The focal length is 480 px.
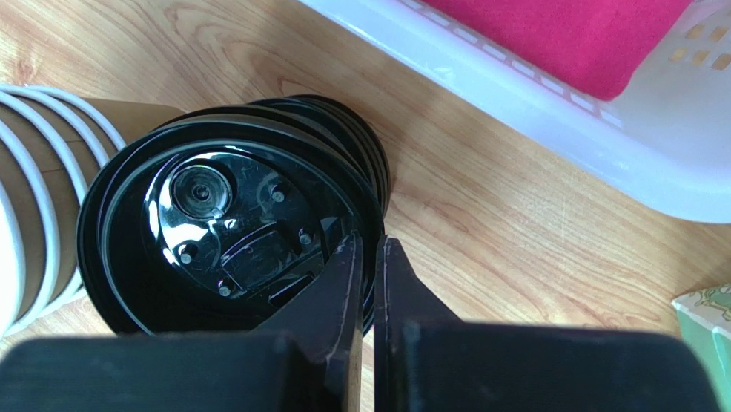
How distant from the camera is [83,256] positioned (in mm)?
142

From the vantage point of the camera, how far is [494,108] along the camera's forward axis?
0.138 m

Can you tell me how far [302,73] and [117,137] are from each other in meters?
0.104

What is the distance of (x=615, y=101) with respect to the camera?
16.4cm

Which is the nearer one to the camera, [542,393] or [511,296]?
[542,393]

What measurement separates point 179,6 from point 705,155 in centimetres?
25.6

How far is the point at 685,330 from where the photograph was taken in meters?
0.228

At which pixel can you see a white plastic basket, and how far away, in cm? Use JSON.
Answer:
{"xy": [590, 138], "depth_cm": 13.4}

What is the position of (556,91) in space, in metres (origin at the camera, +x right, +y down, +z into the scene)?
(0.057, -0.034, 0.141)

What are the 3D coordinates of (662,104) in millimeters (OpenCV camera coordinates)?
(106, -36, 169)

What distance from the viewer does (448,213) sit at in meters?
0.256

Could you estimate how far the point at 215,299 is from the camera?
161mm

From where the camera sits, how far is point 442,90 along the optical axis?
0.791 feet

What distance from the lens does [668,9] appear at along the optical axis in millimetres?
141

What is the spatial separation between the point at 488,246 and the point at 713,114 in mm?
124

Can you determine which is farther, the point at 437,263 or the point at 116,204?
the point at 437,263

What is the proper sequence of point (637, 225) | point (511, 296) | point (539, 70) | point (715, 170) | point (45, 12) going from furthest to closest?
point (45, 12) > point (511, 296) > point (637, 225) > point (539, 70) > point (715, 170)

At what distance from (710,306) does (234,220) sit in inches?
8.05
